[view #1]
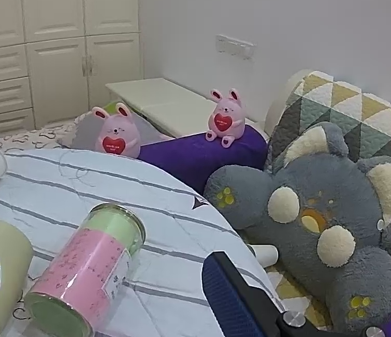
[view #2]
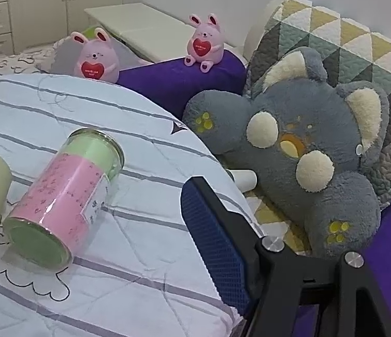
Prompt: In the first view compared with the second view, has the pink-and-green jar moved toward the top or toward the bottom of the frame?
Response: toward the bottom

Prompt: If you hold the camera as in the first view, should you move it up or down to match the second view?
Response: down

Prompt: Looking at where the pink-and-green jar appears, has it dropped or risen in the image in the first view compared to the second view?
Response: dropped

